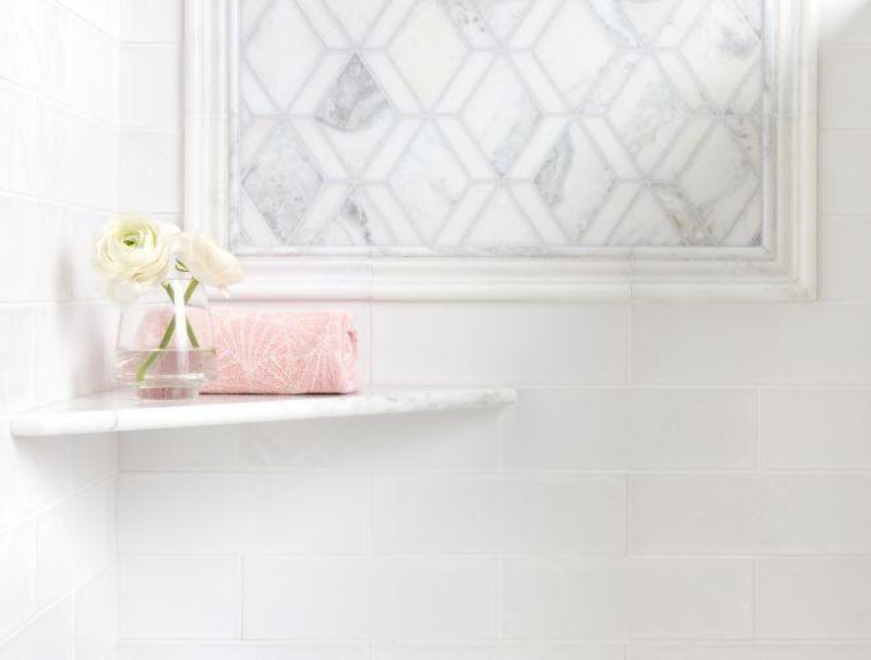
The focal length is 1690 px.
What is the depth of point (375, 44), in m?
1.569
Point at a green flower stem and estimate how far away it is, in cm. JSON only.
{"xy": [169, 331], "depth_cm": 139.6}
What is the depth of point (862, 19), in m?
1.564
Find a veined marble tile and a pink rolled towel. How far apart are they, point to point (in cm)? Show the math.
Veined marble tile: pixel (502, 115), depth ≈ 157.1 cm
Pink rolled towel: pixel (284, 353), depth ≈ 143.9 cm
Offset across the image ≈ 29.1 cm
Depth offset = 157.1 − 143.9 = 13.2 cm
Total distance = √(offset across the image² + depth offset²) = √(29.1² + 13.2²) = 32.0 cm
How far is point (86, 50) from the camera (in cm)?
147.2
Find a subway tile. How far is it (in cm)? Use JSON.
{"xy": [630, 428], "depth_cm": 157.2}
